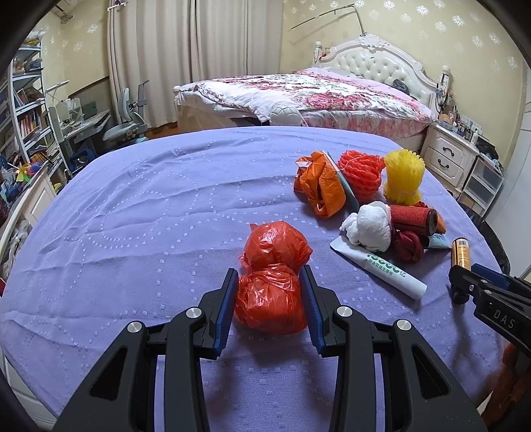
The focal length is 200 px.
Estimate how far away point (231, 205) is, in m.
0.209
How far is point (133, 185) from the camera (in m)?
0.241
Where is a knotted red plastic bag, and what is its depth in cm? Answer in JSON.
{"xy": [268, 300], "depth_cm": 9.7}
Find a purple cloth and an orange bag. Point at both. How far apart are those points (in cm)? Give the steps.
Purple cloth: at (148, 230), depth: about 18.2 cm
Orange bag: at (316, 179), depth: about 18.6 cm
Difference in the image plane: about 17.4 cm
Depth difference = 18.6 - 18.2 = 0.4 cm
Straight-line distance = sqrt(difference in the image plane^2 + depth difference^2) = sqrt(17.4^2 + 0.4^2) = 17.4 cm
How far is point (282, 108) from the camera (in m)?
0.498
